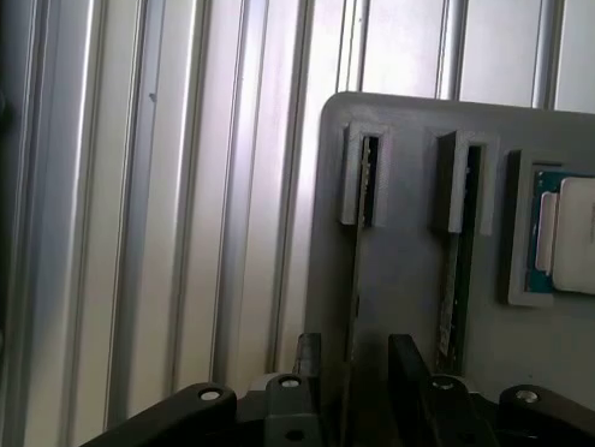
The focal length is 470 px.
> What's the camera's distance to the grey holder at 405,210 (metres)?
Somewhere near 0.181 m.
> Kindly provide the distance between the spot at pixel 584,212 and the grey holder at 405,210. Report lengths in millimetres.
Close to 64 mm.
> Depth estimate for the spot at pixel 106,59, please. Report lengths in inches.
About 7.4 in from the camera.
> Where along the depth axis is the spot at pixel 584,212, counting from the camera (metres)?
0.166 m.
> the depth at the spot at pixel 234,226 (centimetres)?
19.3 cm.
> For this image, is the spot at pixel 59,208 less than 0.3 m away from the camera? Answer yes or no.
Yes.
